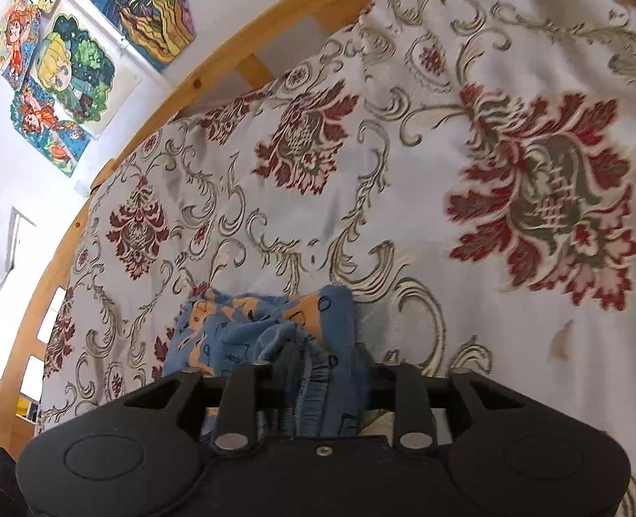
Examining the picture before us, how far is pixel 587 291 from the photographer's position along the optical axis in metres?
0.117

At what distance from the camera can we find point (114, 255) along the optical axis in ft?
1.664

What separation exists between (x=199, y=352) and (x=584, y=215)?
0.294 meters

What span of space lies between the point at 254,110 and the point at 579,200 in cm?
50.7

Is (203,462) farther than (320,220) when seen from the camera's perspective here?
No

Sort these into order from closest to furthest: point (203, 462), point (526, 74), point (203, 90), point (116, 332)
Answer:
1. point (203, 462)
2. point (526, 74)
3. point (116, 332)
4. point (203, 90)

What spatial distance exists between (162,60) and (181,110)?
0.536ft

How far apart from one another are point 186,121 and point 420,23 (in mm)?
480

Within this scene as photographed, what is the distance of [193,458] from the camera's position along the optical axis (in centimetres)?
4.7

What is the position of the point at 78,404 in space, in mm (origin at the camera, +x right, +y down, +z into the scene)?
(-402, 235, 365)

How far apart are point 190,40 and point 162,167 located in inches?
12.47

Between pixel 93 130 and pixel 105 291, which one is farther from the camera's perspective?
pixel 93 130

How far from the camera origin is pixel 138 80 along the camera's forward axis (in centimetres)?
59.7

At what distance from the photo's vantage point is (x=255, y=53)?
0.518 meters

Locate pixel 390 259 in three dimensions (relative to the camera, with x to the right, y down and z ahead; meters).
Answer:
(0.052, 0.001, 0.224)

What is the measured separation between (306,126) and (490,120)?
0.219 metres

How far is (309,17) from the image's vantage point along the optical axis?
1.503 ft

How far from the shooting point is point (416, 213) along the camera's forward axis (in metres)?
0.231

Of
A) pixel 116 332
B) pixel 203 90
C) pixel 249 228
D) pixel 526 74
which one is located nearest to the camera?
pixel 526 74

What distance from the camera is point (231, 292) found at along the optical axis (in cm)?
36.3

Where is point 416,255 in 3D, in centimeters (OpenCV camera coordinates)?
(6.7, -0.2, 21.0)

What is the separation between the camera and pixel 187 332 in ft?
0.967

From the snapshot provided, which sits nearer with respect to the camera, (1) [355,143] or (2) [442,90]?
(2) [442,90]
